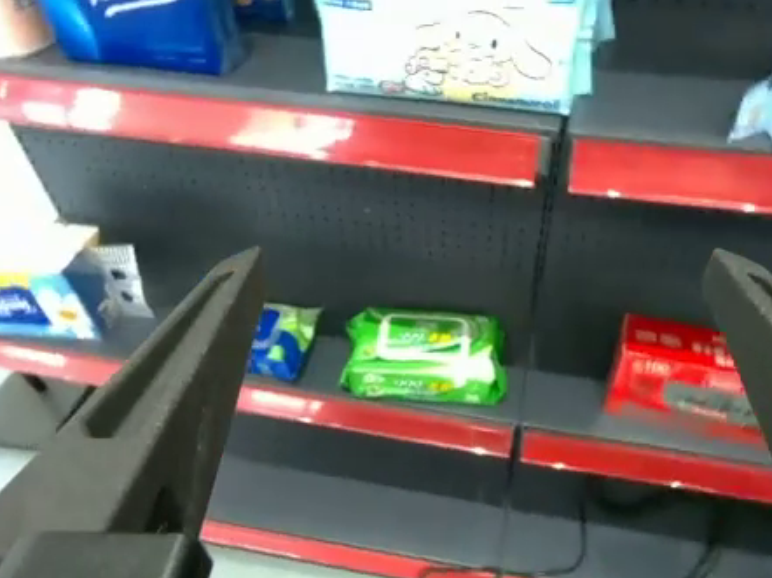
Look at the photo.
Measure the width of the green wipes pack from the image.
11.3 cm

how big is the green wipes pack lengthwise
18.4 cm

Tell me the distance between the red box and the green wipes pack.
30.7 cm

